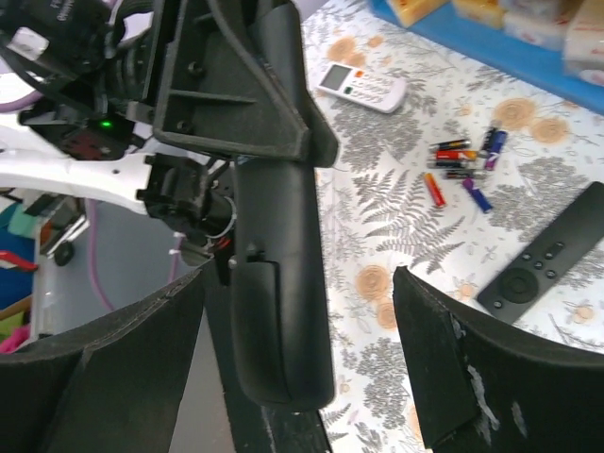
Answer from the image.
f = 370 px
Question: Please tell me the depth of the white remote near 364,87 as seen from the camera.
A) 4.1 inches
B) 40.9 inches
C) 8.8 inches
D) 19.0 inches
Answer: D

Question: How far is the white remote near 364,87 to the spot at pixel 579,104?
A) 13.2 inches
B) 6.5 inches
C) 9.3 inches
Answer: C

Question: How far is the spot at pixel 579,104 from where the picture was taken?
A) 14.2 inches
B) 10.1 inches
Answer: A

